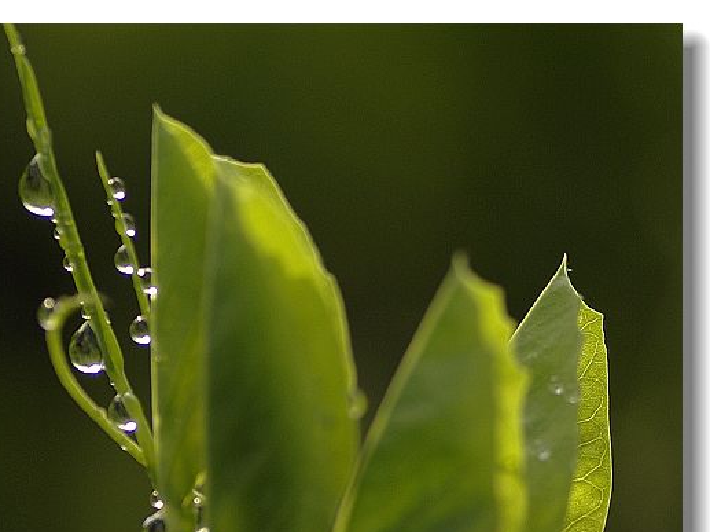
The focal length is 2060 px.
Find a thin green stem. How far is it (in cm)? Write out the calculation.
Position in the image: (74, 248)
Edge pixels: (4, 25), (153, 474)
Size in pixels = √((153 - 4)² + (474 - 25)²) = 473 px
Real size ≈ 2.6 cm
Distance = focal length · real size / size in pixels = 2060 · 2.6 / 473 = 11.3 cm
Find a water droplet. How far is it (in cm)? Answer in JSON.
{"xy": [36, 190], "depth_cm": 13.2}
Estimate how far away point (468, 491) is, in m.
0.10
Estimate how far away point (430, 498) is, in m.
0.10
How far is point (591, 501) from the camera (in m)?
0.12
